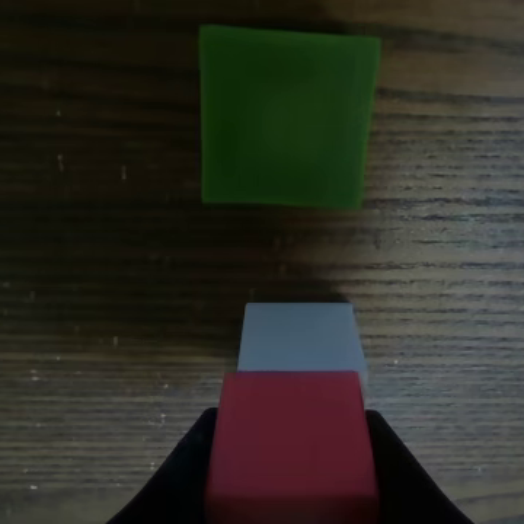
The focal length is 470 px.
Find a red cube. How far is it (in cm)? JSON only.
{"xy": [287, 435], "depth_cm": 7.7}
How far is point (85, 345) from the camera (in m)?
0.12
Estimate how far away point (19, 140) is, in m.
0.10
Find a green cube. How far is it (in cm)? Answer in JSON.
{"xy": [287, 112], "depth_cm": 6.9}
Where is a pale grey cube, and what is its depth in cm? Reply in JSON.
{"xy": [302, 338], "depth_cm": 10.3}
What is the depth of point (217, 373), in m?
0.12
